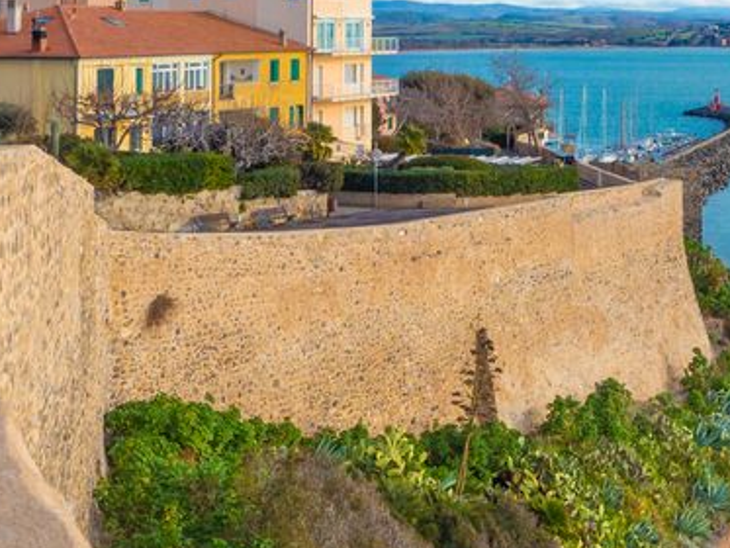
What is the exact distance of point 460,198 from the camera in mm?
36285

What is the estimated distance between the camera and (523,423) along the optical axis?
22251mm

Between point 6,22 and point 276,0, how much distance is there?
9.33 meters

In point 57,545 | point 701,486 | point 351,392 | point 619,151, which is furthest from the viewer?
point 619,151

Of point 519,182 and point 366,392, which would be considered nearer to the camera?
point 366,392

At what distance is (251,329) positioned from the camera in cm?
1791

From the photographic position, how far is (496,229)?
21777 mm

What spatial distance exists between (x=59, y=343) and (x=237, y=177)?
2272 centimetres

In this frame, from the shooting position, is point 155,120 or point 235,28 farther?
point 235,28

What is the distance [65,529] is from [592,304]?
21.4 meters

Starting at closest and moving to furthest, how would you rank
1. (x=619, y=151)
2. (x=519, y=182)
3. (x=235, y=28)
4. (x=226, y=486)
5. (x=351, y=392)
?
(x=226, y=486), (x=351, y=392), (x=519, y=182), (x=235, y=28), (x=619, y=151)

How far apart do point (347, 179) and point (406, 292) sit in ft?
60.0

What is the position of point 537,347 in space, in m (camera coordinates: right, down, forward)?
(2.70, 1.14, 22.81)

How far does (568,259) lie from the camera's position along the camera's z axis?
78.1 feet

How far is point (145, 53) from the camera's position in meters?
42.7

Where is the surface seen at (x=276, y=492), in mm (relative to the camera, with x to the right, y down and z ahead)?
(-815, 2044, 14014)

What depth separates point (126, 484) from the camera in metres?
14.1

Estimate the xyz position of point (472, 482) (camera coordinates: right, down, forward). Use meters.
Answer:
(1.44, 2.75, 19.52)

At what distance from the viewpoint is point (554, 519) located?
1917cm

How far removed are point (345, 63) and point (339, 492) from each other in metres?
38.1

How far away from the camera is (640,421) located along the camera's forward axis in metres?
24.1

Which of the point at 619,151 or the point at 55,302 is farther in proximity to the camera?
the point at 619,151

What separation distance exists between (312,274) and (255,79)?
2986 cm
